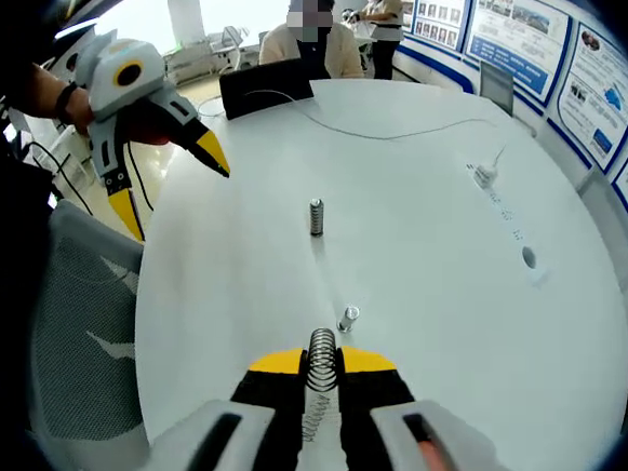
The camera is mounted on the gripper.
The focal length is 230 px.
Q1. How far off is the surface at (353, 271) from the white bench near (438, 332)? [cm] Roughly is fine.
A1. 12 centimeters

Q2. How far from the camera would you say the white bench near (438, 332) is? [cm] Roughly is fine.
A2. 21 centimeters

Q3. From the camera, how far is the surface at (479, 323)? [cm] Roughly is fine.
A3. 21 centimeters

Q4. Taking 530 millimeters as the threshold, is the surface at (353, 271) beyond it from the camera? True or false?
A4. false

